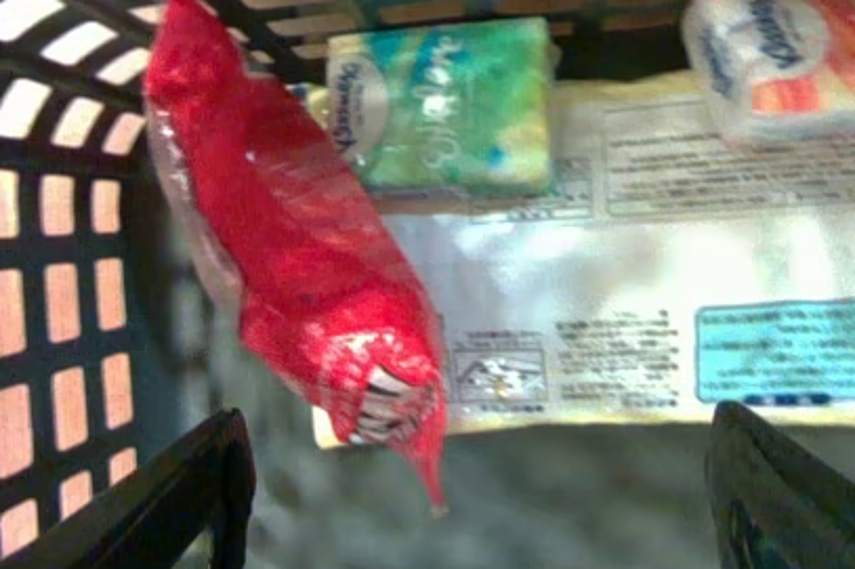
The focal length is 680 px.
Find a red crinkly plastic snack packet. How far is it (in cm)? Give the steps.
Position in the image: (299, 257)
Edge pixels: (220, 304), (370, 204)
Span in pixels = sqrt((370 - 220)**2 + (304 - 204)**2) = 180 px
Real span ~ 4.6 cm
Depth = focal length * real span / span in pixels = 680 * 4.6 / 180 = 17.4 cm
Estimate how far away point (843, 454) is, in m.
0.249
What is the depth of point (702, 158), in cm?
22.5
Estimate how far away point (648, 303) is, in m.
0.223
